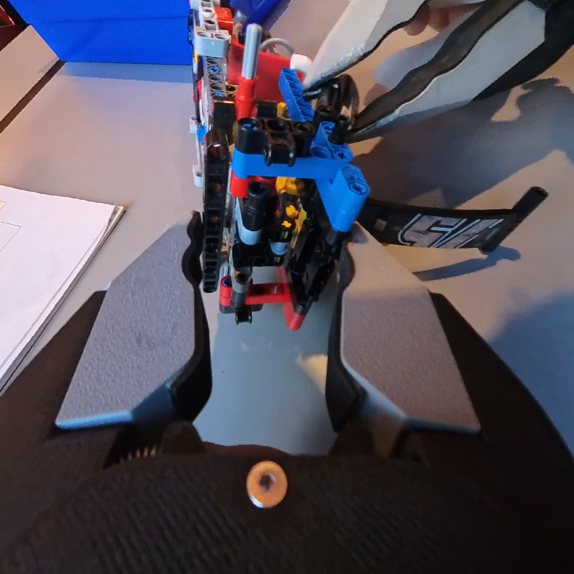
Prompt: Do you think the surface at [326, 172] or the surface at [234, 16] is closer to the camera?
Response: the surface at [326, 172]

Prompt: Do you think the surface at [320, 270] or the surface at [33, 164] is closer to the camera?
Response: the surface at [320, 270]

Prompt: Do you think the surface at [94, 252] or the surface at [239, 7] is closer to the camera?
Response: the surface at [94, 252]

Prompt: What's the z-distance of the surface at [87, 215] from the camera?
Response: ~25.3cm

Prompt: Estimate the distance that separates the surface at [239, 7] and the surface at [94, 252].
Response: ~27.2cm

